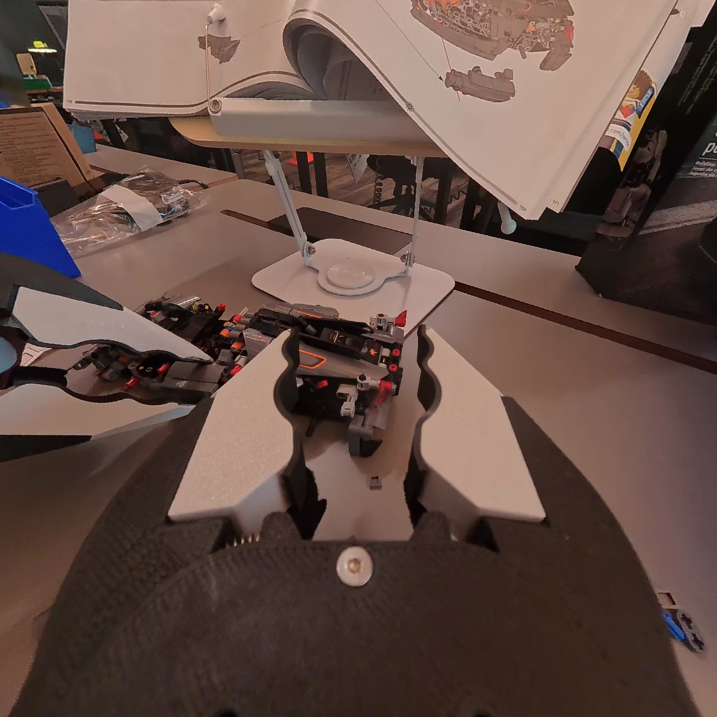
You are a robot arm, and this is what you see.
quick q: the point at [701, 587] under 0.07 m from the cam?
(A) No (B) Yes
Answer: (A) No
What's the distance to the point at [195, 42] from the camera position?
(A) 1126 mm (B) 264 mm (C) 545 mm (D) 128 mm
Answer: (B) 264 mm
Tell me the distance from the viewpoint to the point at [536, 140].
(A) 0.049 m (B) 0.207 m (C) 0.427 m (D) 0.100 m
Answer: (B) 0.207 m
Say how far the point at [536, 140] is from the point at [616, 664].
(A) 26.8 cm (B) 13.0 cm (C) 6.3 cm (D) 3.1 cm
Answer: (A) 26.8 cm
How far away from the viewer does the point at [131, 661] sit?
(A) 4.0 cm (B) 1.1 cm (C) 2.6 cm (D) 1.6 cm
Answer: (A) 4.0 cm
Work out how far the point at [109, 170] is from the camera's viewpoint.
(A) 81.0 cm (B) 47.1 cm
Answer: (A) 81.0 cm
